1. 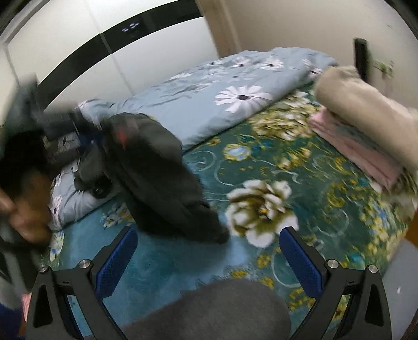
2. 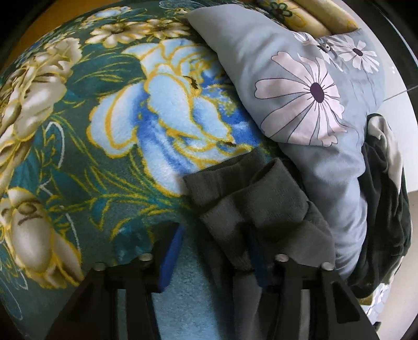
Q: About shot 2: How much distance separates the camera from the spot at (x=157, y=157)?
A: Somewhere near 13.2 cm.
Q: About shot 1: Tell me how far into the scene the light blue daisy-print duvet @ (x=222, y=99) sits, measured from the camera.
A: Roughly 60.9 cm.
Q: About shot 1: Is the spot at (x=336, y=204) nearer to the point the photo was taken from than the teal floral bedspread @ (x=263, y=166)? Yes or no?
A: Yes.
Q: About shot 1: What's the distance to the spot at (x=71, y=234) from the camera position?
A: 46.3 cm, roughly.
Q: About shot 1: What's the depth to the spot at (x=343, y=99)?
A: Estimated at 27.4 cm.
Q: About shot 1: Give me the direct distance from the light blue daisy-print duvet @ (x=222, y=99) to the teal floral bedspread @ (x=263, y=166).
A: roughly 33.9 cm
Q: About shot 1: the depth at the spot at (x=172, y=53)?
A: I'd say 140.0 cm.
